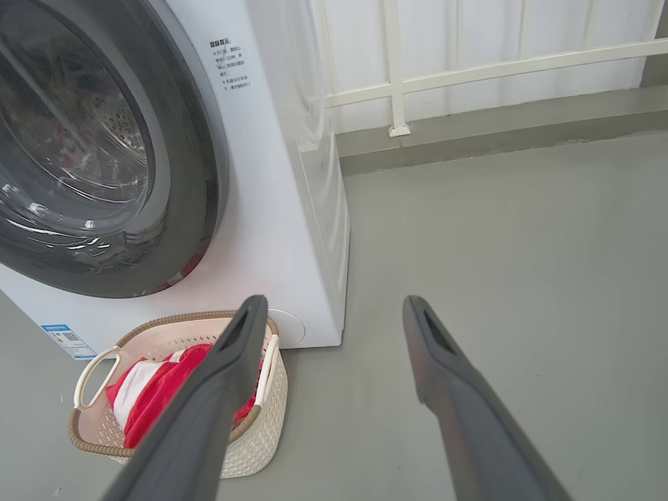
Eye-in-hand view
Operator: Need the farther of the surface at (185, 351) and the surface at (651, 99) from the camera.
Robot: The surface at (651, 99).
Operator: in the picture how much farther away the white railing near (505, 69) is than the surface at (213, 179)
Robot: 71.5 cm.
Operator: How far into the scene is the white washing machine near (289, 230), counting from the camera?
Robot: 45.7 cm.
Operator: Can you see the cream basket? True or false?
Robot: True.
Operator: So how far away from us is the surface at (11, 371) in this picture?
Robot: 75.1 cm.
